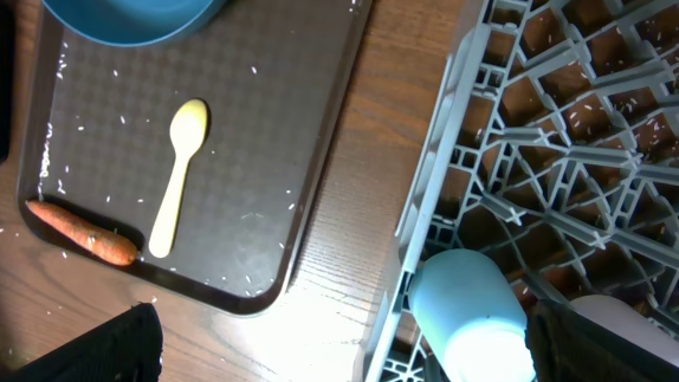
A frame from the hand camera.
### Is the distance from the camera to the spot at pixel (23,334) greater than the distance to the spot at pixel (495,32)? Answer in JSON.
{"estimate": true}

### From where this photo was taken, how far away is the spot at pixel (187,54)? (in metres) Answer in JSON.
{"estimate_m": 0.354}

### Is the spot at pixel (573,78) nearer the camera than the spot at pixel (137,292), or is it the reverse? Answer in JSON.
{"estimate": "spot at pixel (573,78)"}

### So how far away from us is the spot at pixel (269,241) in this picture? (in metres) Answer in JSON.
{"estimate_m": 0.367}

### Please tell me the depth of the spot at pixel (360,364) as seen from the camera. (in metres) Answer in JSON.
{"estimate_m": 0.356}

